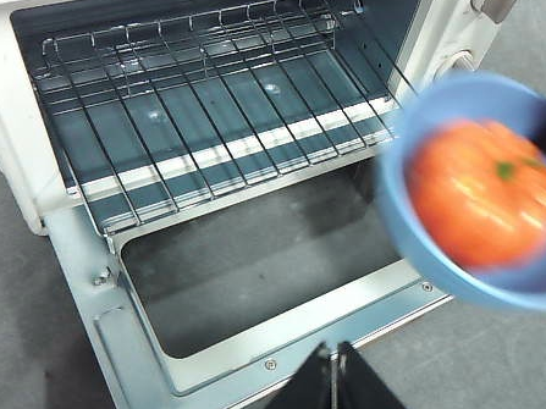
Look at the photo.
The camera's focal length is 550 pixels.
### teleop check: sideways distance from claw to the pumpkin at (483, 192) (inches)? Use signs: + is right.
2.9

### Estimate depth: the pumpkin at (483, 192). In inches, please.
11.2

